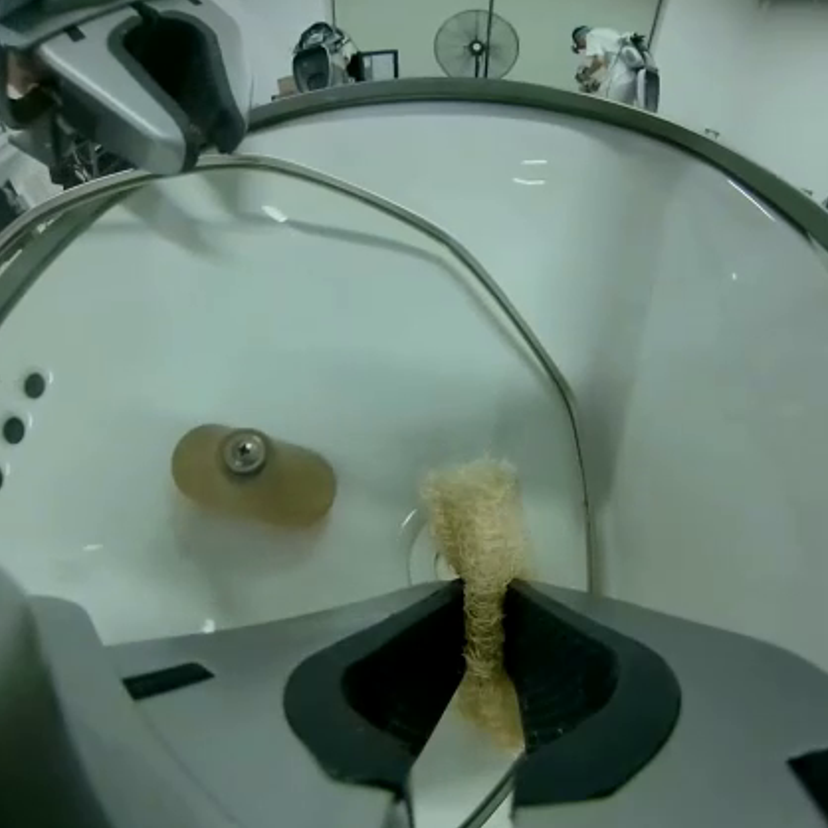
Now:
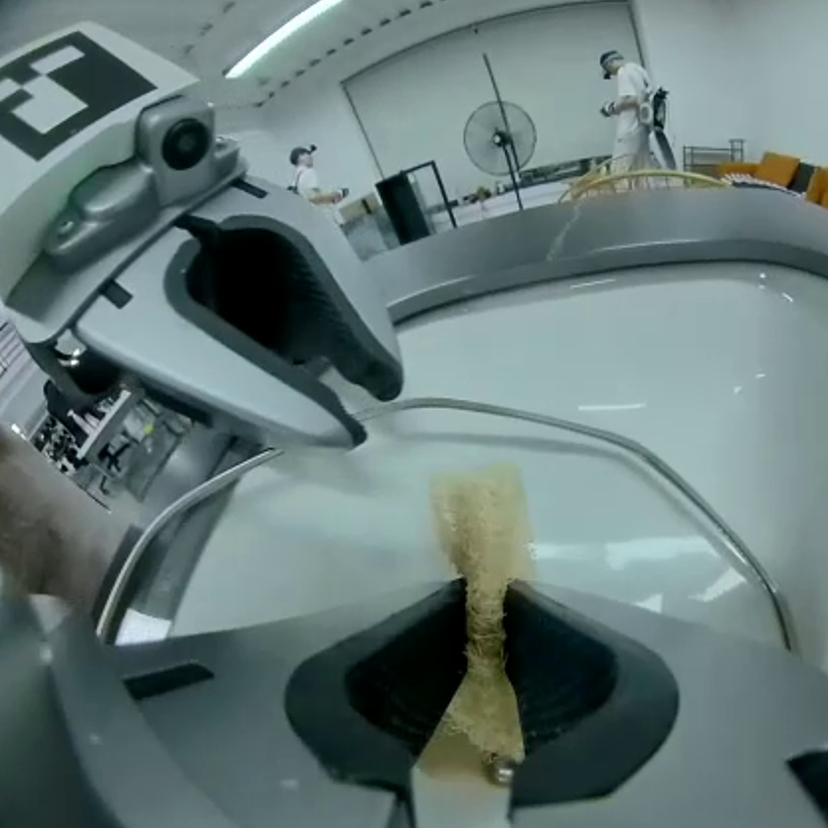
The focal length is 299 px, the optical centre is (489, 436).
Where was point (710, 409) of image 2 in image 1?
[534, 232]
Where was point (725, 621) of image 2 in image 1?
[524, 426]
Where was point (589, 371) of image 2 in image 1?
[426, 175]
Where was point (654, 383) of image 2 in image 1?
[484, 196]
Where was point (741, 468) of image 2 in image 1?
[559, 294]
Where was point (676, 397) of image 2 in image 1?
[503, 213]
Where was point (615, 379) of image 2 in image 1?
[448, 186]
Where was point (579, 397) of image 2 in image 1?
[413, 195]
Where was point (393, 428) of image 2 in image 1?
[245, 210]
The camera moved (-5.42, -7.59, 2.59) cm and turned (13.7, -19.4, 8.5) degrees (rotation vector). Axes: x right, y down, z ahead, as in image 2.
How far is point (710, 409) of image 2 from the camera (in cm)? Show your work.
Same point in image 1: (534, 232)
Lens distortion: too large to triangulate
Depth ≈ 14.4 cm
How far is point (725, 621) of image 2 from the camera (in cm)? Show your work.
Same point in image 1: (524, 426)
Lens distortion: too large to triangulate
Depth ≈ 12.4 cm
